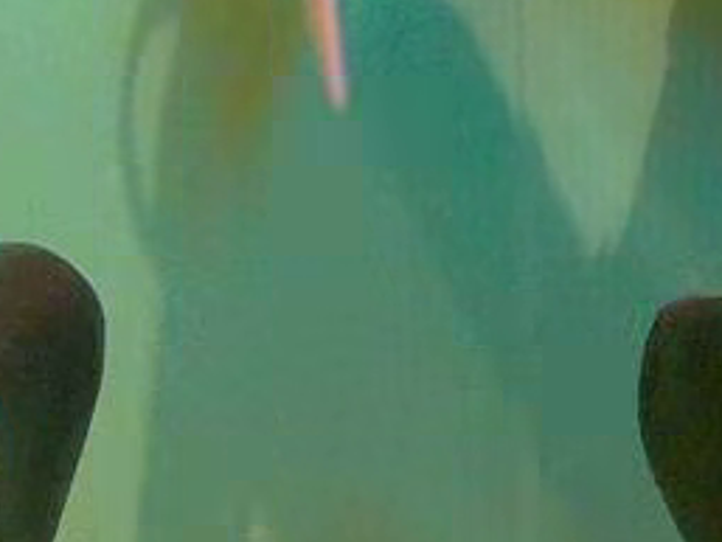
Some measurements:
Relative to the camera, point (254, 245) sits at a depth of 21.4 centimetres.
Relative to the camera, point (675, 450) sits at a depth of 10.3 centimetres.
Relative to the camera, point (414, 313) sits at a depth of 22.0 centimetres.
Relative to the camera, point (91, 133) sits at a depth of 20.5 centimetres.
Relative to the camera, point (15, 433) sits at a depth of 7.8 centimetres.
